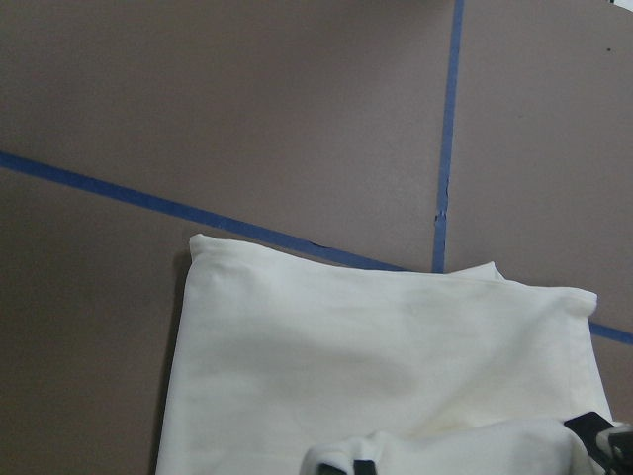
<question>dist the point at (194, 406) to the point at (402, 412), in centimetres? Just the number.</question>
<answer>13.5</answer>
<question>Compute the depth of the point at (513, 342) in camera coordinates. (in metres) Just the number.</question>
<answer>0.353</answer>
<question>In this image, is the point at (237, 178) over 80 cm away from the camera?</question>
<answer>no</answer>
